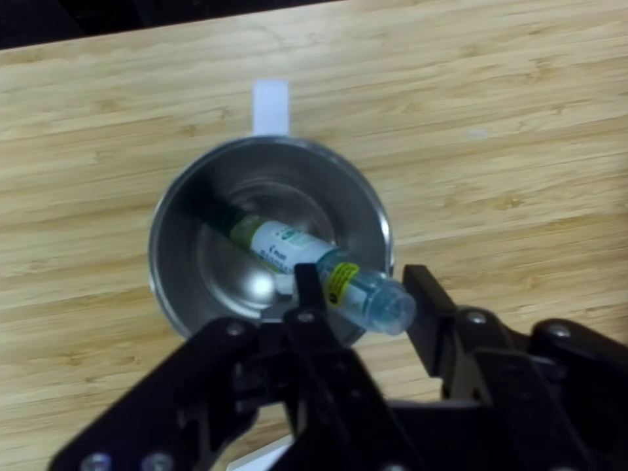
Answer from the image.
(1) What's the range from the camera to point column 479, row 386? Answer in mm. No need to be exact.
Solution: 102
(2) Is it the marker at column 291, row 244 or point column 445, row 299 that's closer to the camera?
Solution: point column 445, row 299
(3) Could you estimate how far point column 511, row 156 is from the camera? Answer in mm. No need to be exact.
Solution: 279
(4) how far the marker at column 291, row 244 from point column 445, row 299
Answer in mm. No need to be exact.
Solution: 57
